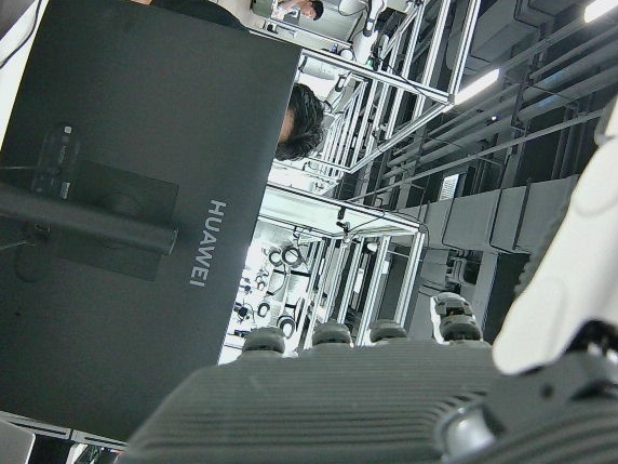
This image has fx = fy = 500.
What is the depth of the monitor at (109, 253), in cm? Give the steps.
Real size ≈ 52.3 cm
Endpoints: (64, 425), (174, 13)
Apparent size = √((174 - 64)² + (425 - 13)²) = 426 px
Distance = focal length · real size / apparent size = 500 · 52.3 / 426 = 61.4 cm
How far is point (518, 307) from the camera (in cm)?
8.8
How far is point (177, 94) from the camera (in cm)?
61.2
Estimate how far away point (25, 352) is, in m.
0.60
